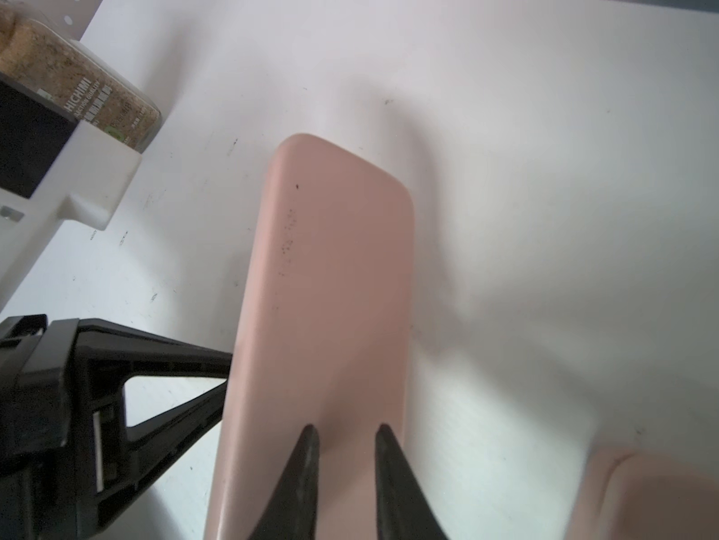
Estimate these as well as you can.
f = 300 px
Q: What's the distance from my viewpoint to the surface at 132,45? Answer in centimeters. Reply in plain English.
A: Seen from the camera, the surface at 132,45 lies at a depth of 27.6 cm.
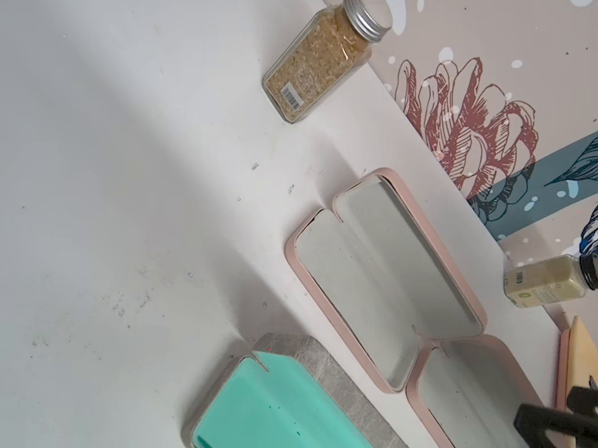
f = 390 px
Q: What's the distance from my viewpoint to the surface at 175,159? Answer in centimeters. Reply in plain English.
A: Seen from the camera, the surface at 175,159 lies at a depth of 28.8 cm.
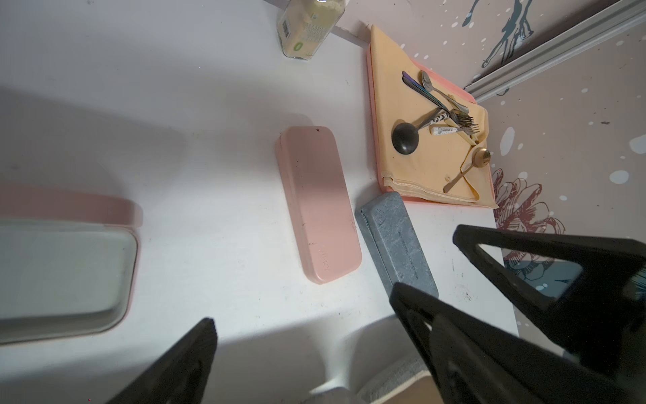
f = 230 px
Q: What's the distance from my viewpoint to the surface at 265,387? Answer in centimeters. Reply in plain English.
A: Seen from the camera, the surface at 265,387 lies at a depth of 21.4 cm.
